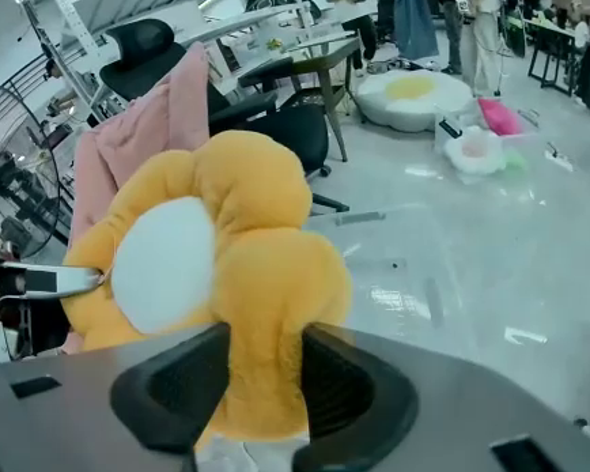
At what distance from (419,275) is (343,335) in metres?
0.83

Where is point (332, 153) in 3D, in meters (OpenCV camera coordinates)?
(0.272, -0.578, 1.380)

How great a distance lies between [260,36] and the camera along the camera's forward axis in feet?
4.63

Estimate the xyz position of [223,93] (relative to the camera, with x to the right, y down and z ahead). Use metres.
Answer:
(-0.431, -0.901, 1.068)

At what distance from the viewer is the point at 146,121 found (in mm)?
366

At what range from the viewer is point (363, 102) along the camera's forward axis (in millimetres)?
1336

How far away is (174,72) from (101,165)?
1.432 feet

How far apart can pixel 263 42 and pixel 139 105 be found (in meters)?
1.87

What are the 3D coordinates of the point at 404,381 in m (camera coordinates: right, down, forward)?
(0.034, 0.044, 0.054)

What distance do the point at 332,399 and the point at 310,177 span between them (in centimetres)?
128.7

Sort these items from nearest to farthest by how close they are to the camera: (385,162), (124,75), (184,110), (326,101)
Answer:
(184,110) < (124,75) < (326,101) < (385,162)

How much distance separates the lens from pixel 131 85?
0.45 meters

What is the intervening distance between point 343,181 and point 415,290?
713 millimetres

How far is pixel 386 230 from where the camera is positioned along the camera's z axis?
2.408ft

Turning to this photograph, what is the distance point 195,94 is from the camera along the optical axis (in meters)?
0.27

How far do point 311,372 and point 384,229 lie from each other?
2.345 feet

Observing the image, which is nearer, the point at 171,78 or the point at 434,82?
the point at 171,78

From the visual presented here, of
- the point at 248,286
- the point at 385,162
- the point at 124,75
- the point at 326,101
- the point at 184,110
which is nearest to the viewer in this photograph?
the point at 248,286

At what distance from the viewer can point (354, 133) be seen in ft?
4.77

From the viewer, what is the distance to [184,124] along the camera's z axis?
0.28 m

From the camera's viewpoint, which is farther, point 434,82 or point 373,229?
point 434,82

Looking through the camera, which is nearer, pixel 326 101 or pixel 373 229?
pixel 373 229

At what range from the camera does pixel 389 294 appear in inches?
30.17
